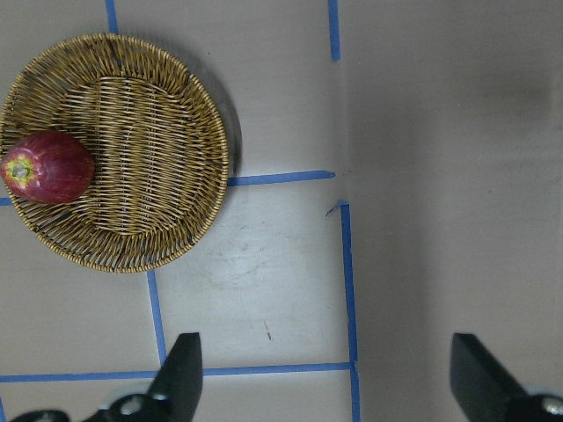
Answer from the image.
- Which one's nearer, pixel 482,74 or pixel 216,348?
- Pixel 482,74.
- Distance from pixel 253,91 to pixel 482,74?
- 24.1 cm.
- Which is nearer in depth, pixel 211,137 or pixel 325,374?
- Pixel 211,137.
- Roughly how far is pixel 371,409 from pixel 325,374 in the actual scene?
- 7.2 cm.
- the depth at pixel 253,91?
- 44.7 cm.
